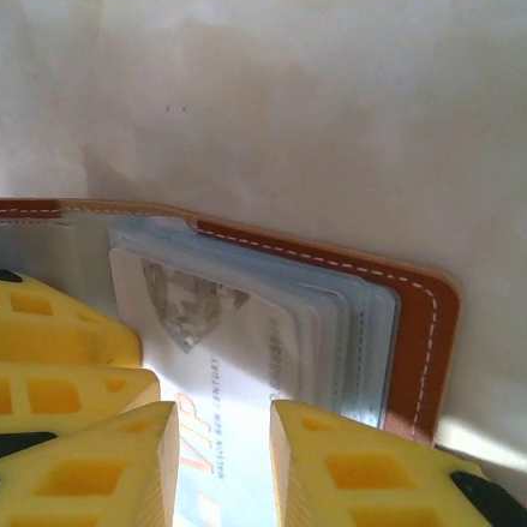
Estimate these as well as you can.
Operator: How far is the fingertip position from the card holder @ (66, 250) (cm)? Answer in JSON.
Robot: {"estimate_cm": 6.6}
